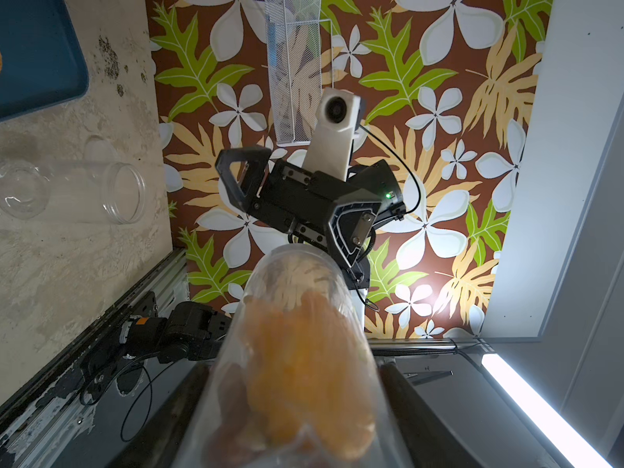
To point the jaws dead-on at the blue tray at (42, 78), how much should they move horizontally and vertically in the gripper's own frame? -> left: 29.4 cm, then up: 9.9 cm
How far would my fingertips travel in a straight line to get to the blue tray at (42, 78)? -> 42.3 cm
